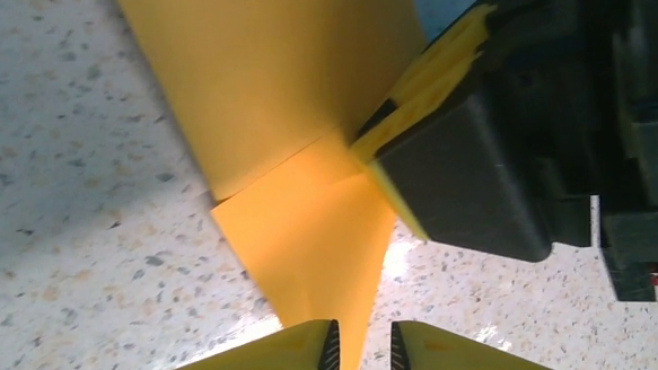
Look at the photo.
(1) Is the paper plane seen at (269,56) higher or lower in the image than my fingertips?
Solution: The paper plane seen at (269,56) is higher in the image.
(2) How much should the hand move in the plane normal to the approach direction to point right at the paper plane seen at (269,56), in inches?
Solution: Move 1.3 in to the left and 1.7 in up.
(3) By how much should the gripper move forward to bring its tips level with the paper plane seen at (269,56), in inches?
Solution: 3.2 in from the fingertips.
